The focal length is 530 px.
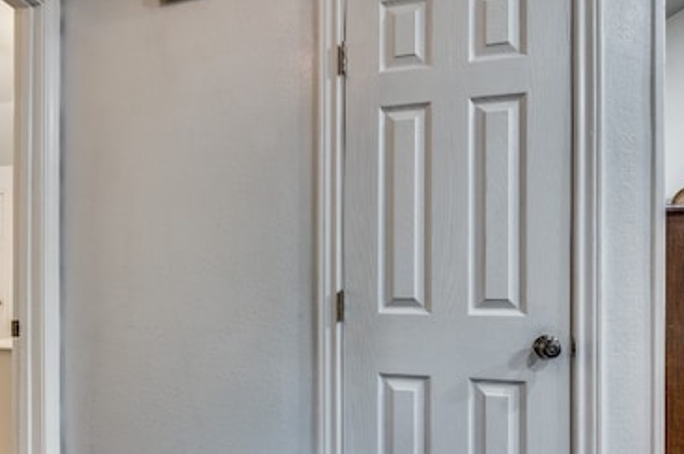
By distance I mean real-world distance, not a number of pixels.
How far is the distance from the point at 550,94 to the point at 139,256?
51.7 inches

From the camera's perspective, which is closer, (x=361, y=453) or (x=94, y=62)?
(x=361, y=453)

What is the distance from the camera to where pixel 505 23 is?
156 cm

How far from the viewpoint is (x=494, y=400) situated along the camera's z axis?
1452 millimetres

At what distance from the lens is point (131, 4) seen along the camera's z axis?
1.80 meters

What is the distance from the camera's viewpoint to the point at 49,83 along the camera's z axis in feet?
5.72

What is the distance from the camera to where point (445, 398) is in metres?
1.47

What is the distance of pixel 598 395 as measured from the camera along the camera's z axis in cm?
141

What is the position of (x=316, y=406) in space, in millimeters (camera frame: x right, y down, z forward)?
(-79, 540, 1523)

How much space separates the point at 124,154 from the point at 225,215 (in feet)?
1.42

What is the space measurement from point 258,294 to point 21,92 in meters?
1.07

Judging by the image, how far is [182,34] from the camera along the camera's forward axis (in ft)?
5.75

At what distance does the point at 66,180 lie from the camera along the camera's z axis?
1768 mm

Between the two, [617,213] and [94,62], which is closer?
[617,213]

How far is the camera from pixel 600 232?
1.47 meters

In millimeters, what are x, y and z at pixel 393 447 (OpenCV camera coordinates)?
(144, 639, 1480)

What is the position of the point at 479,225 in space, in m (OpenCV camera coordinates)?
(0.37, 0.00, 1.52)

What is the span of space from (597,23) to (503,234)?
0.58 meters

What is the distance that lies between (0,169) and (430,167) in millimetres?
4768

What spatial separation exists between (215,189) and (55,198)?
0.59 metres
